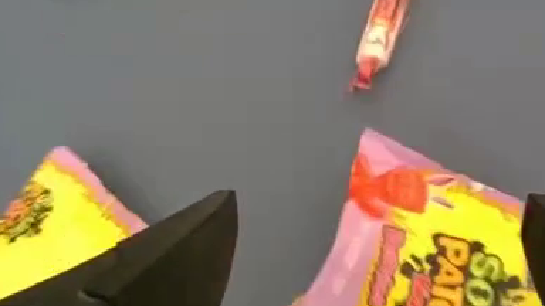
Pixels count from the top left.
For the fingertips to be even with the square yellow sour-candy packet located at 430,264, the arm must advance 21 mm.
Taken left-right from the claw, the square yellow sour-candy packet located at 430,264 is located 17 mm right.
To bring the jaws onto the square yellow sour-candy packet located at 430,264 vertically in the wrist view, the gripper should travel 31 mm down.
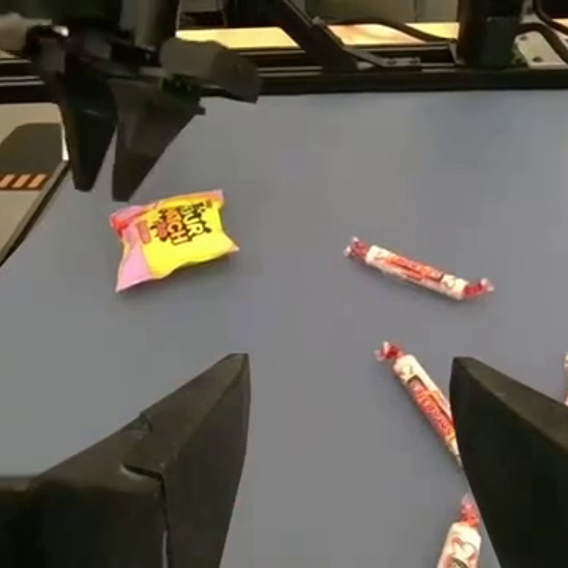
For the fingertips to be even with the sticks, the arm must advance 188 mm.
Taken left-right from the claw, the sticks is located 55 mm right.
